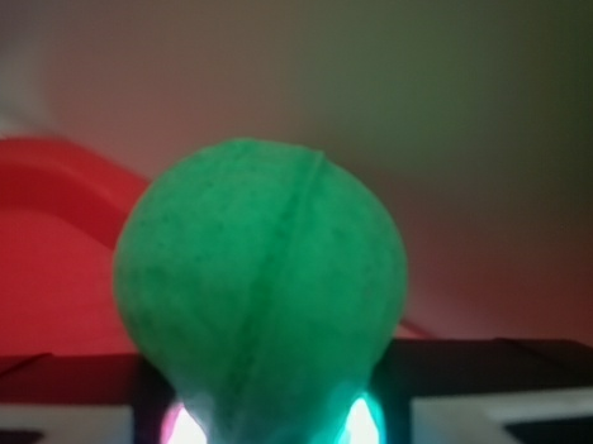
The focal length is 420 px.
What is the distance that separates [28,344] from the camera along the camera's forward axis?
11.3 centimetres

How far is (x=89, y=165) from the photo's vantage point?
0.427 feet

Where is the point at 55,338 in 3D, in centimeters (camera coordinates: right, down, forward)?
(-7.1, 3.5, 11.6)

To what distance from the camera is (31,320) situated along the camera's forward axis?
0.12m

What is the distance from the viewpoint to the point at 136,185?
0.13 meters

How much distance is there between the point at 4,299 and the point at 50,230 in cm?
2.6

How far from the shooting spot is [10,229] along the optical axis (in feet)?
0.42

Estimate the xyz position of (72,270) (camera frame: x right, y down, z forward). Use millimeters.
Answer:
(-71, 15, 125)

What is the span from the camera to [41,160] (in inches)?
5.10

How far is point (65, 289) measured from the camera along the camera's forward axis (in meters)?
0.12

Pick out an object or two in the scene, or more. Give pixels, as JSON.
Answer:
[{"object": "green ball", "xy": [264, 313]}]

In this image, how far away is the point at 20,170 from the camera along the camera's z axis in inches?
5.05
